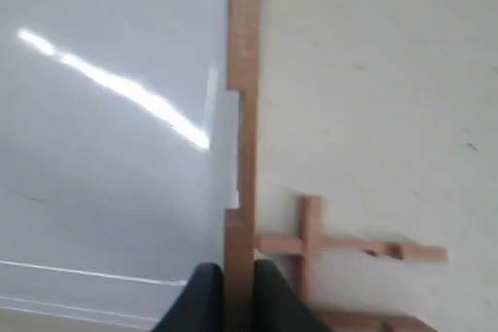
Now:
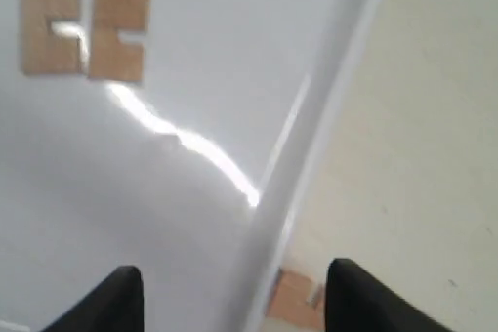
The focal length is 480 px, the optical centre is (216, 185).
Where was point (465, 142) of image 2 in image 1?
out of view
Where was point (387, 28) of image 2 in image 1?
out of view
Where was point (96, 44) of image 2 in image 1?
out of view
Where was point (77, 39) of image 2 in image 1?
out of view
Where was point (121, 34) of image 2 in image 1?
out of view
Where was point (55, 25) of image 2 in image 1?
out of view
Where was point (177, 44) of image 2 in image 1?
out of view
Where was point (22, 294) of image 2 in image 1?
out of view
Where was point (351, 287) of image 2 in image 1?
on the gripper
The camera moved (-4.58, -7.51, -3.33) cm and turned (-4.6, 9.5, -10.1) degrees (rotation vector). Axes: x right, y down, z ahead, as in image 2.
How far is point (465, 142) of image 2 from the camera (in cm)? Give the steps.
Match in image 1: out of view, so can't triangulate
Depth by eye ≈ 25.5 cm
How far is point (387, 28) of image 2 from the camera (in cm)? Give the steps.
Match in image 1: out of view, so can't triangulate
Depth by eye ≈ 24.4 cm
